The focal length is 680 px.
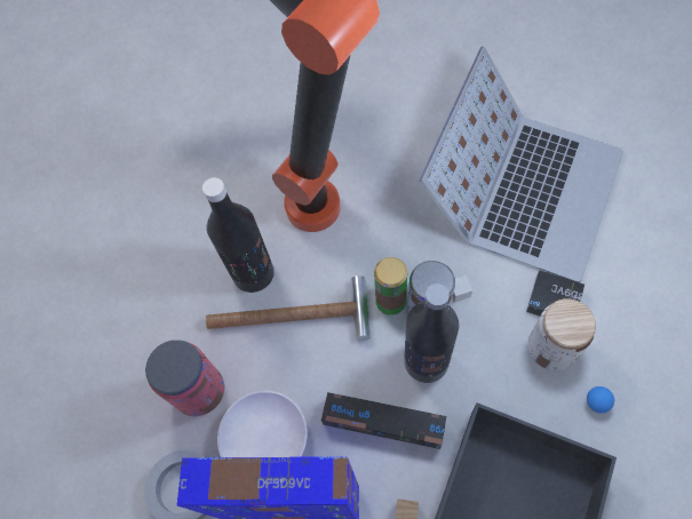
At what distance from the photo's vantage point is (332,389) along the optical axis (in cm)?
112.7

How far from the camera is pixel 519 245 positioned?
3.944 ft

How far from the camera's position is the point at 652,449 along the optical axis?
1.053m

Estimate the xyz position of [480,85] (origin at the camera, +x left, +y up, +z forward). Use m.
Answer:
(-0.241, 0.312, 1.199)

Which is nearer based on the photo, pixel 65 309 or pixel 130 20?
pixel 65 309

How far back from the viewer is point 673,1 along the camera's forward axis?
4.704 ft

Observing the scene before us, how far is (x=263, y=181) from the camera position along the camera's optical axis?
51.41 inches

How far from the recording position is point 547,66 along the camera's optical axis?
4.529ft

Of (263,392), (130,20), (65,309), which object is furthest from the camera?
(130,20)

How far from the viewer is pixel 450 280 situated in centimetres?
107.7

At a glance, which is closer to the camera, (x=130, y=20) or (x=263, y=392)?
(x=263, y=392)

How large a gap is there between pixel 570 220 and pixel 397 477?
550 millimetres

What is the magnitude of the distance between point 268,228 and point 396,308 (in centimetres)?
29.5

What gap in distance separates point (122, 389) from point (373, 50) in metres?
0.834

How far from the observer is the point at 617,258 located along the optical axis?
1.192 meters

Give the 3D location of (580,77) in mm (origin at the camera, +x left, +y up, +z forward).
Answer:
(-480, 373, 1364)

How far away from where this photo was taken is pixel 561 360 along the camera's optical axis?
105.8 centimetres

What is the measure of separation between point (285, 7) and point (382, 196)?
0.505m

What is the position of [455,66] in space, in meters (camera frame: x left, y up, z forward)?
(-0.228, 0.400, 1.394)

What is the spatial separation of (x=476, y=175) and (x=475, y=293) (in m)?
0.212

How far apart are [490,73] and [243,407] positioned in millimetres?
729

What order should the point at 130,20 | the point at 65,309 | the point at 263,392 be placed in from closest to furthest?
the point at 263,392, the point at 65,309, the point at 130,20
